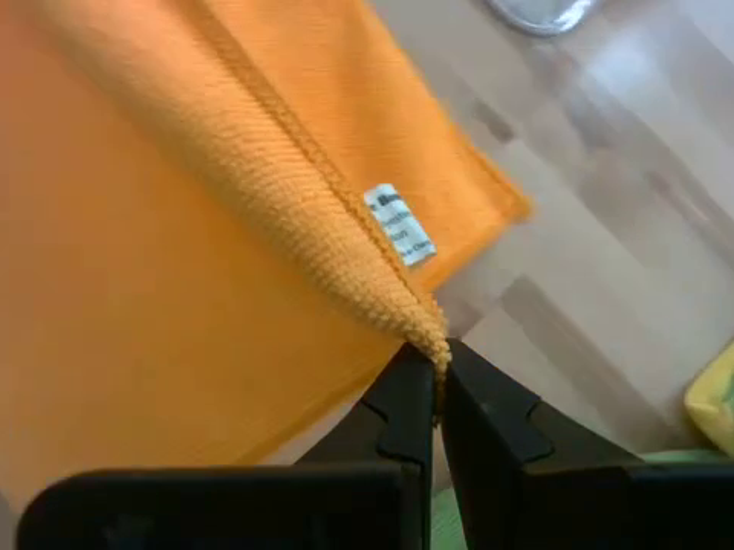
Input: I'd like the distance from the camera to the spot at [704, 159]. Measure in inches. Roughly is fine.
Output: approximately 9 inches
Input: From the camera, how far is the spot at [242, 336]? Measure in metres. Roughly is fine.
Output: approximately 0.16 metres
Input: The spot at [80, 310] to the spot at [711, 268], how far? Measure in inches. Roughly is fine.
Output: approximately 10 inches
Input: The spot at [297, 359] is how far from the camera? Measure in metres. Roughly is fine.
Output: approximately 0.16 metres
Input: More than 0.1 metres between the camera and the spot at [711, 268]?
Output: yes
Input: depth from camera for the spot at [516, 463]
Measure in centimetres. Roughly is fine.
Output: approximately 6 centimetres
